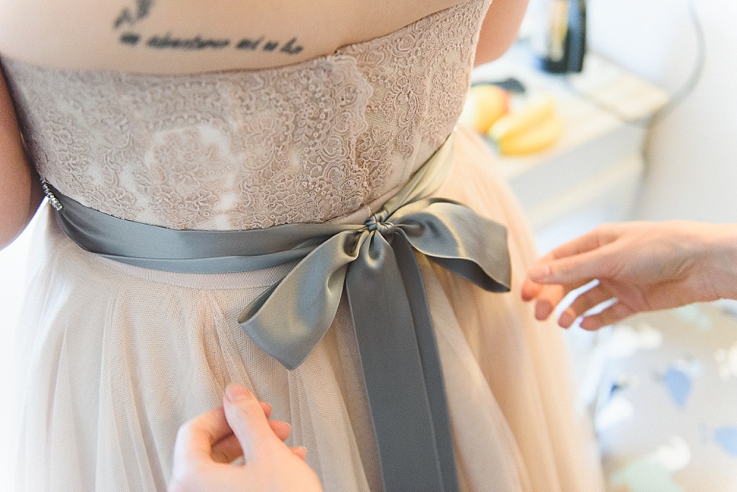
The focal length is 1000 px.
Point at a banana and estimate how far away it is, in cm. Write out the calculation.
Position in the image: (528, 127)
Endpoints: (495, 143), (558, 114)
Apparent span = √((558 − 495)² + (143 − 114)²) = 69 px
Real span ≈ 14.0 cm
Depth = focal length × real span / apparent span = 1000 × 14.0 / 69 = 202.9 cm
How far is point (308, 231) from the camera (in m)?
1.207
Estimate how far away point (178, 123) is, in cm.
110.7
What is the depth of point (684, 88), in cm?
215.8
